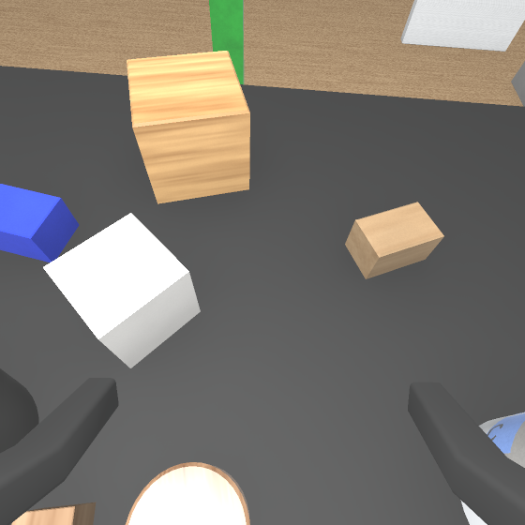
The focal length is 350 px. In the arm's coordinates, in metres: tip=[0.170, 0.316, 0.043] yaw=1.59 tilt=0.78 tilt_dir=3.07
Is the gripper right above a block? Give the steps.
Block: at (127, 289)
Where the gripper would land, going straight down: (254, 424)
Error right in the picture ≈ -0.055 m
Error up in the picture ≈ 0.045 m
Picture right, in the arm's axes = (cos(yaw), sin(yaw)) = (cos(1.59), sin(1.59)) = (-0.019, 1.000)
Picture up, in the arm's axes = (-sin(yaw), cos(yaw)) = (-1.000, -0.019)
Move = error right · picture right + error up · picture up = -0.055 · (-0.019, 1.000) + 0.045 · (-1.000, -0.019) = (-0.044, -0.056) m
Target = tip + move = (0.170, 0.316) + (-0.044, -0.056) = (0.126, 0.260) m
Length of the move = √((-0.044)² + (-0.056)²) = 0.071 m
Lined up (within 0.02 m)? 0.071 ≥ 0.02, so no
